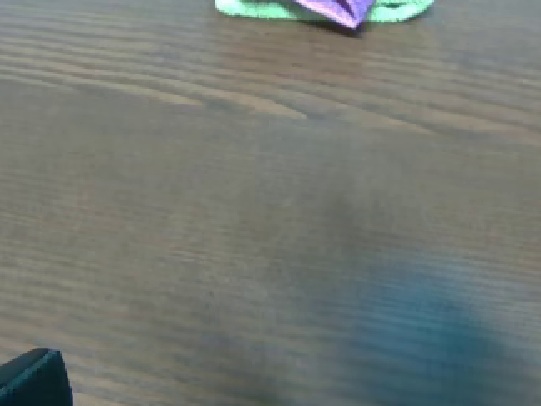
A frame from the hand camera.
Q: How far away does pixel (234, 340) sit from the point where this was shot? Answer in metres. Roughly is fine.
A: 0.23 metres
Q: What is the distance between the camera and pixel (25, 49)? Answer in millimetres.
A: 353 millimetres
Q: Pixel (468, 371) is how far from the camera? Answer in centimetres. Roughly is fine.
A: 22 centimetres
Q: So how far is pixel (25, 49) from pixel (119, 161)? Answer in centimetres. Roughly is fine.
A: 12 centimetres
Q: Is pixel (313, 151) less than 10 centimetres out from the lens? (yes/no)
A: no
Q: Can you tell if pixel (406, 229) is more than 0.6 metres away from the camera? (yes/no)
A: no
